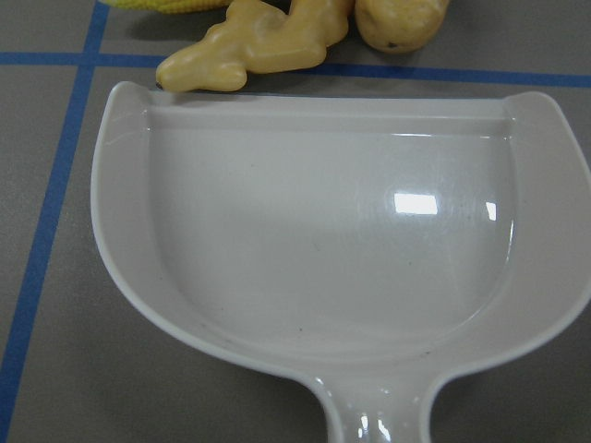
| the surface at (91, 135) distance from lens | 242 mm |
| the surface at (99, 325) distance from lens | 202 mm |
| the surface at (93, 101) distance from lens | 251 mm |
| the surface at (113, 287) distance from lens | 210 mm |
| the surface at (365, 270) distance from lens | 218 mm |
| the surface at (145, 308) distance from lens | 146 mm |
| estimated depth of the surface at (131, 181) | 220 mm |
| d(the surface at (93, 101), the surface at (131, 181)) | 69 mm |
